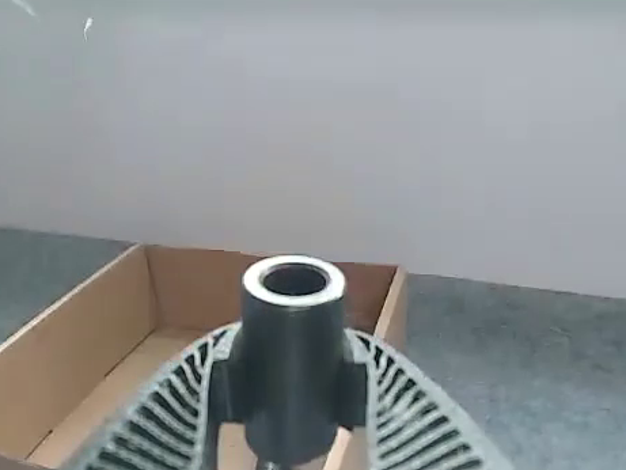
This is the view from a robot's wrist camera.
**Question:** Find the depth of point 254,46. [m]
**Answer:** 0.456 metres

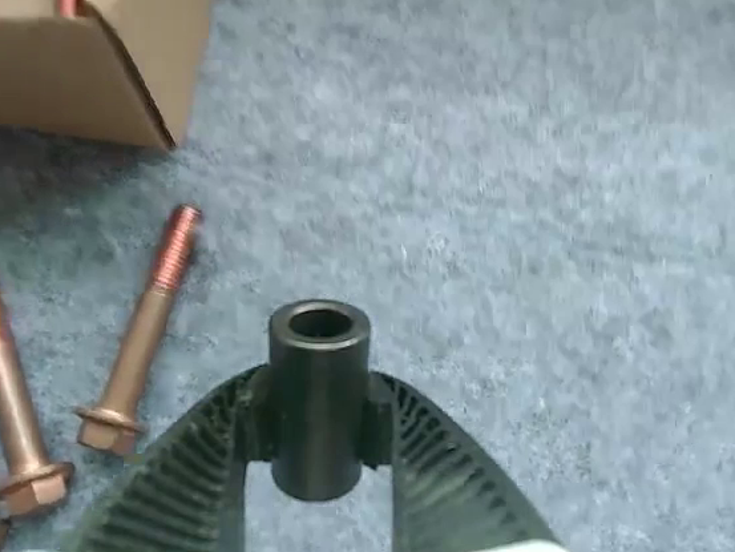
**Question:** Find the depth of point 184,270. [m]
**Answer:** 0.188 metres

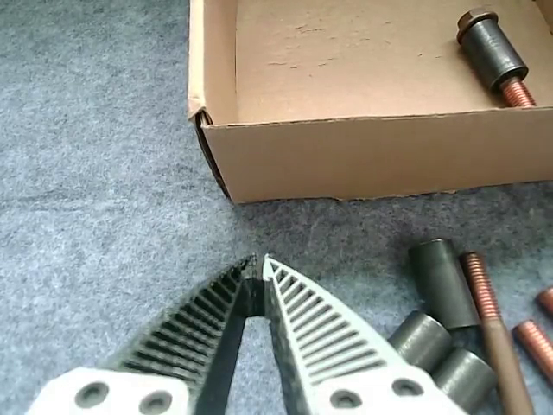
**Question:** Find the depth of point 378,99. [m]
**Answer:** 0.182 metres

